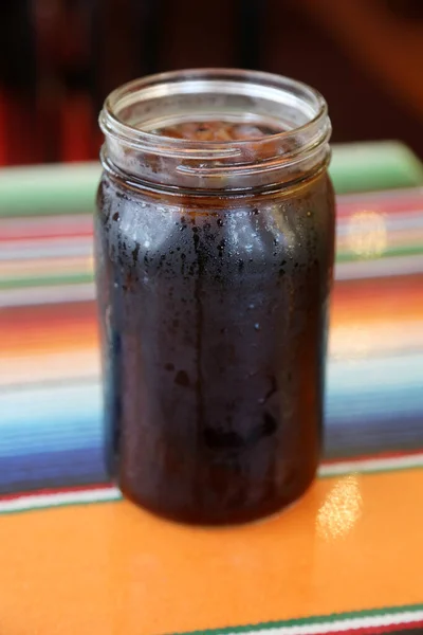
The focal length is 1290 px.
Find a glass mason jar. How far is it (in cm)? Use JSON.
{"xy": [213, 289], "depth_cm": 47.7}
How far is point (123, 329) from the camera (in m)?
0.503
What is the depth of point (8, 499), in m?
0.525
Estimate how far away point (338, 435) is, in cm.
56.8
